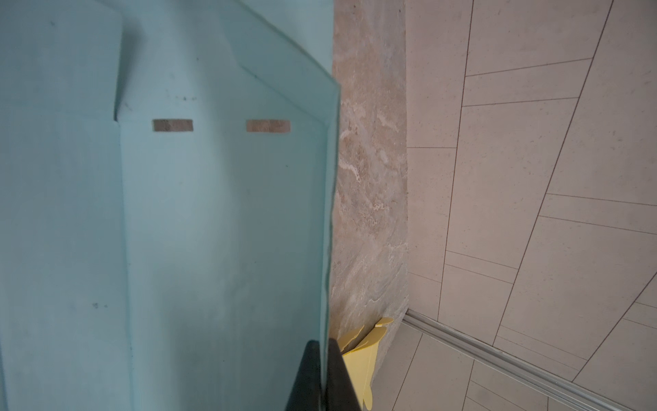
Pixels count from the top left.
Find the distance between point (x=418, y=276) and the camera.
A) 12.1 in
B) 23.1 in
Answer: B)
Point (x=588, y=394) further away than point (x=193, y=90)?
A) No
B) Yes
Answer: B)
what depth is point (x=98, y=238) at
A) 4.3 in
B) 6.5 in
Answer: A)
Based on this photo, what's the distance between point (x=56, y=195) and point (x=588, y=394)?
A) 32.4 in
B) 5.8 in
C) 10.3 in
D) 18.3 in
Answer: A)
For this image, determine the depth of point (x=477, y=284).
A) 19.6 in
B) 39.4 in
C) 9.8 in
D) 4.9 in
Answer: A)
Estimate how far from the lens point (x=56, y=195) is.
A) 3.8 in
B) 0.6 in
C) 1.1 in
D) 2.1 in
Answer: A)
